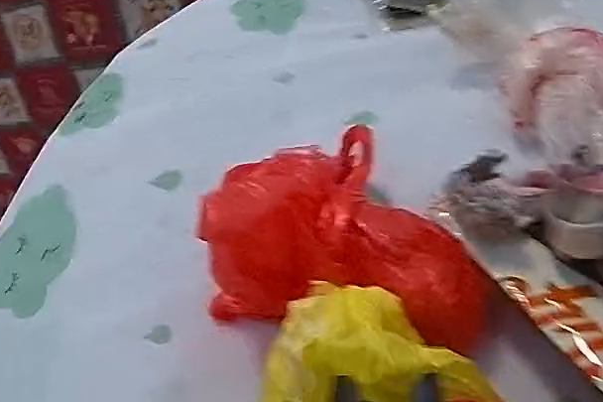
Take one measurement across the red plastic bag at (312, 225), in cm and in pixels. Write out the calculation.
Actual size ~ 7.5 cm
Edge pixels: (199, 210), (461, 246)
Apparent size = sqrt((461 - 199)**2 + (246 - 210)**2) = 264 px
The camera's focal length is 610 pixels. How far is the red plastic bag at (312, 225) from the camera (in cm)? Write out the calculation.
Distance from the camera = focal length * actual size / apparent size = 610 * 7.5 / 264 = 17.3 cm
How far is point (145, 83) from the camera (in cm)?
29.6
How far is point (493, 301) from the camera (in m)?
0.190
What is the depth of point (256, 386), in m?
0.173
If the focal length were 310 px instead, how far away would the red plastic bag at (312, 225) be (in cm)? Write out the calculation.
Distance from the camera = focal length * actual size / apparent size = 310 * 7.5 / 264 = 8.8 cm
